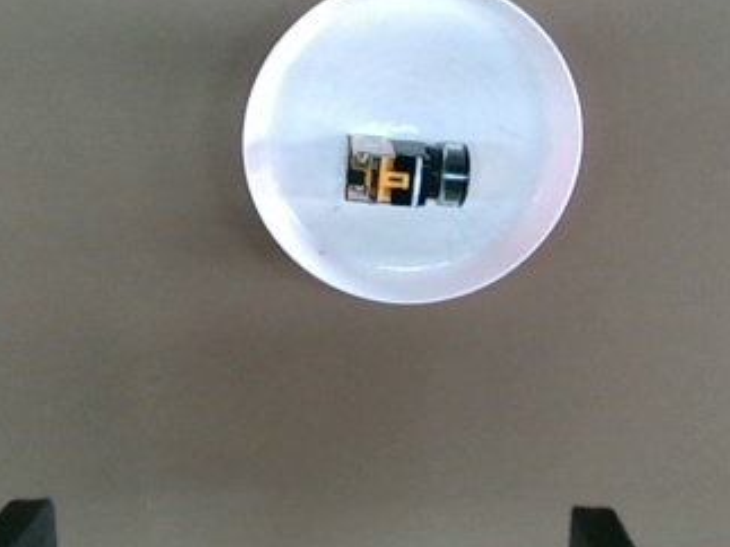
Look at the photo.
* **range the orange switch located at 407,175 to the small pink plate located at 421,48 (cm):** 7.0
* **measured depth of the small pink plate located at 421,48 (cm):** 46.6
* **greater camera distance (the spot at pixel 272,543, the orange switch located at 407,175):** spot at pixel 272,543
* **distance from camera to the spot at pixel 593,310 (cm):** 53.6
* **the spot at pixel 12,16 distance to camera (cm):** 45.4
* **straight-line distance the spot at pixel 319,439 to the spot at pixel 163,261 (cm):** 15.2
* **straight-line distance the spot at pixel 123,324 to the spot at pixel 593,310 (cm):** 28.4
